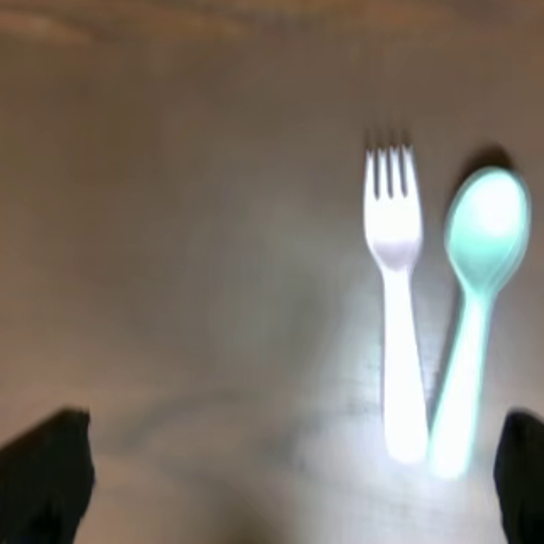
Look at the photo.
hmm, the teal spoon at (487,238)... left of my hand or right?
right
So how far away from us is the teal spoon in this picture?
24 centimetres
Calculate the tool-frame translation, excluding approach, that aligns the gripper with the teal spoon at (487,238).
9 centimetres to the right, 3 centimetres down
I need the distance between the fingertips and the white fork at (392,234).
17 centimetres
